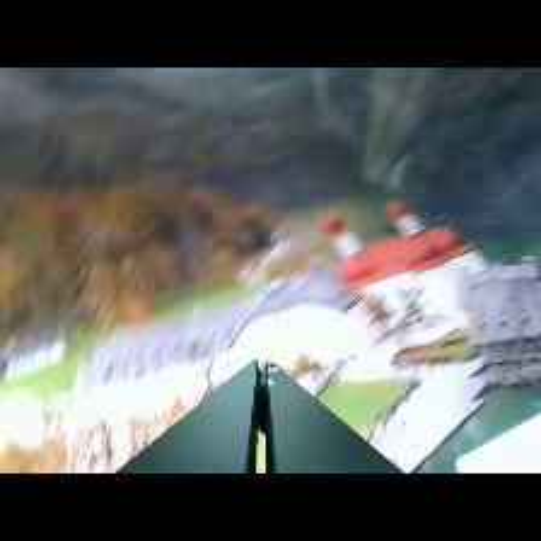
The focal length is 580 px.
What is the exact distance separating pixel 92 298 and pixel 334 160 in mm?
288

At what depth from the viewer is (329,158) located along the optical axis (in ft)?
1.99

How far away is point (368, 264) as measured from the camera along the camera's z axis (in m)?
0.55

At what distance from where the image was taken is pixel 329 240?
0.55m

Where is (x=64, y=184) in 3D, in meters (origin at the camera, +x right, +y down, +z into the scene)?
(-0.171, -0.087, 0.528)

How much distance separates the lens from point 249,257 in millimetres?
525

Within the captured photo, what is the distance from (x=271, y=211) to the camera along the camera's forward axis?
55.7cm

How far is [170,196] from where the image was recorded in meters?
0.54

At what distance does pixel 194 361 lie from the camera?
0.47 m

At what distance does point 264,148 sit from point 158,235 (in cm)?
15.6

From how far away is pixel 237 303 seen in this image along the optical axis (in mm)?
499

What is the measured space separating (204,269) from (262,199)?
10.0cm

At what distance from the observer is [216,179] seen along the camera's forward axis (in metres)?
0.56

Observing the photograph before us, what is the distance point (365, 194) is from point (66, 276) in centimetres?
30.2

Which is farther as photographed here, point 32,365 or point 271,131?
point 271,131

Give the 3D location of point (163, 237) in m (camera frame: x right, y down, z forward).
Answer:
(-0.080, -0.038, 0.519)

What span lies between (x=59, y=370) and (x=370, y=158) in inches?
14.98

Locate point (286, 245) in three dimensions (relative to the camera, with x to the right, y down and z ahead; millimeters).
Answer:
(32, -33, 540)

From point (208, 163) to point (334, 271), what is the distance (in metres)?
0.17
